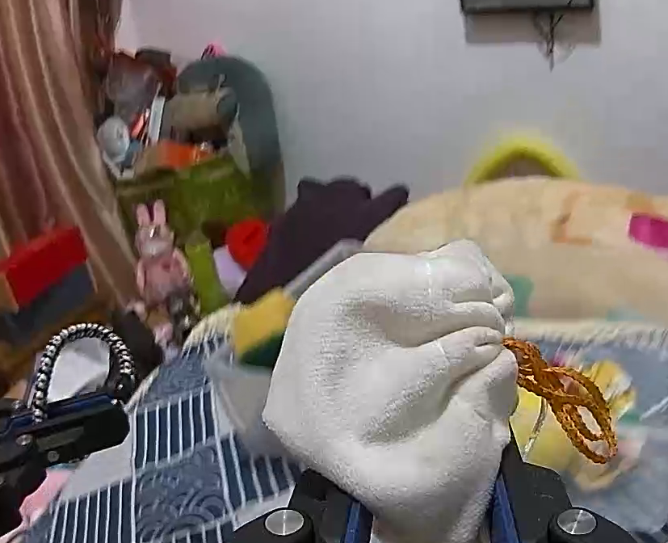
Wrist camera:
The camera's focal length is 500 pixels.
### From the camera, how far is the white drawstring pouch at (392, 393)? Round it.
around 9 centimeters

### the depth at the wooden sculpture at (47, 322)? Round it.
No wooden sculpture in view, so I can't say.

